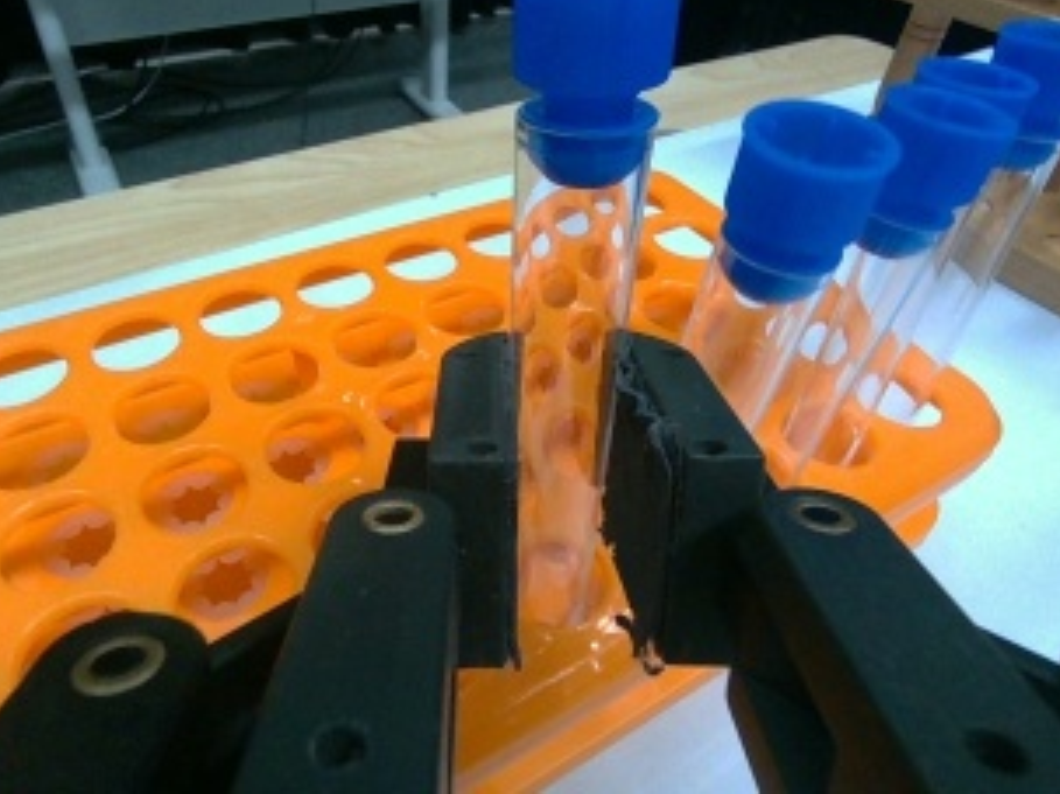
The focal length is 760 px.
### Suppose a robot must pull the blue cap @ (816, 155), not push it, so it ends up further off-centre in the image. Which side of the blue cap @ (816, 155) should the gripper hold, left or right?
Right.

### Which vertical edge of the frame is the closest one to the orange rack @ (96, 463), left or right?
Left.

